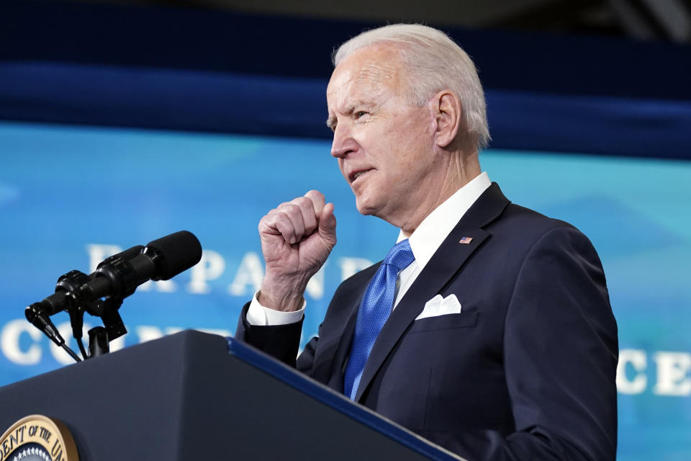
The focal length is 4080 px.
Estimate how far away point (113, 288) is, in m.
4.653
